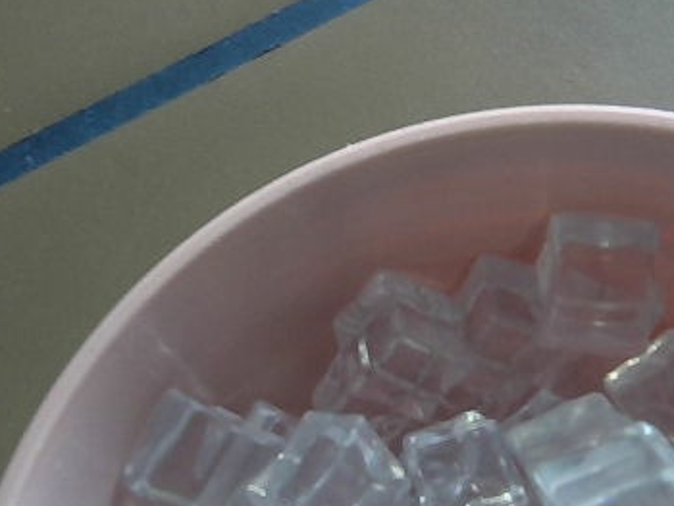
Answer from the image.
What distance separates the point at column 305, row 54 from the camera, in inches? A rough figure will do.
10
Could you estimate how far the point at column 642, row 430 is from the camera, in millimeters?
165
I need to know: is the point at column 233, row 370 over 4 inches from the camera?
yes
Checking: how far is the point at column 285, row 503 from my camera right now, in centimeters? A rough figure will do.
18
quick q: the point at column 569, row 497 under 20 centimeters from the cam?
yes
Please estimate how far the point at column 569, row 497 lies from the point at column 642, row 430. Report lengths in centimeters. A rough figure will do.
2
